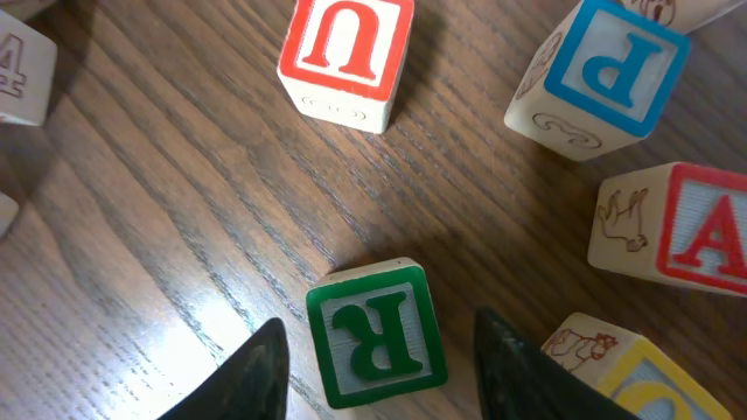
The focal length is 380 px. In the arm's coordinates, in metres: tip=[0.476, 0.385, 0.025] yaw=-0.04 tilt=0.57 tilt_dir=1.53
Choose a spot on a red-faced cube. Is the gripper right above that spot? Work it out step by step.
Red-faced cube: at (670, 221)
Going straight down, the gripper lands at: (369, 347)
Error right in the picture: about 0.074 m
Error up in the picture: about 0.032 m
Picture right, in the arm's axes = (cos(yaw), sin(yaw)) = (cos(-0.04), sin(-0.04)) = (0.999, -0.040)
Picture up, in the arm's axes = (-sin(yaw), cos(yaw)) = (0.040, 0.999)
Move = error right * picture right + error up * picture up = 0.074 * (0.999, -0.040) + 0.032 * (0.040, 0.999) = (0.075, 0.029) m
Target = tip + move = (0.476, 0.385) + (0.075, 0.029) = (0.551, 0.414) m
Length of the move = sqrt(0.075^2 + 0.029^2) = 0.080 m
Lined up (within 0.02 m)? 0.080 >= 0.02, so no
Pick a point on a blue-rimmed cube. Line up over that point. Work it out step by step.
Blue-rimmed cube: at (608, 63)
Going straight down, the gripper lands at: (369, 347)
Error right in the picture: about 0.060 m
Error up in the picture: about 0.072 m
Picture right, in the arm's axes = (cos(yaw), sin(yaw)) = (cos(-0.04), sin(-0.04)) = (0.999, -0.040)
Picture up, in the arm's axes = (-sin(yaw), cos(yaw)) = (0.040, 0.999)
Move = error right * picture right + error up * picture up = 0.060 * (0.999, -0.040) + 0.072 * (0.040, 0.999) = (0.063, 0.070) m
Target = tip + move = (0.476, 0.385) + (0.063, 0.070) = (0.539, 0.455) m
Length of the move = sqrt(0.063^2 + 0.070^2) = 0.094 m
Already lined up (within 0.02 m)? 0.094 >= 0.02, so no
